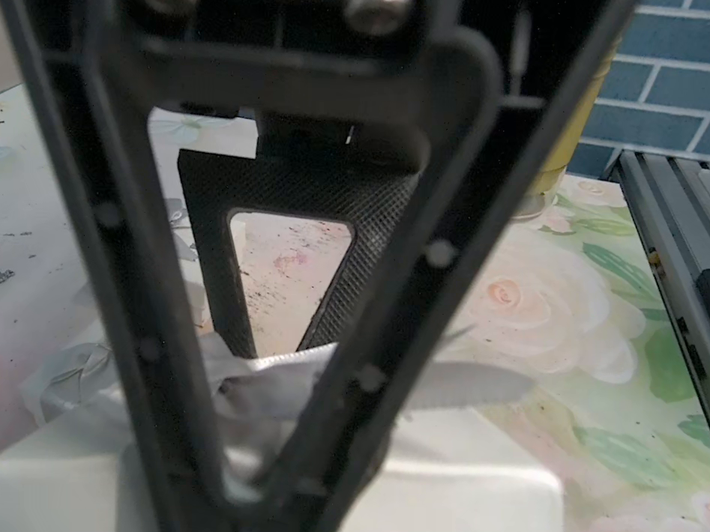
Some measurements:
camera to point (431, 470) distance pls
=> 69 millimetres.
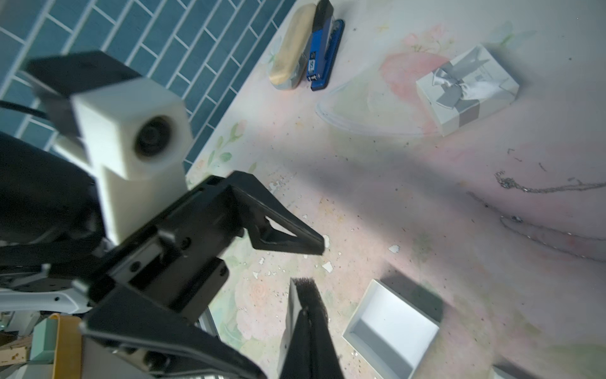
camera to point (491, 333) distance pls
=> 204 millimetres.
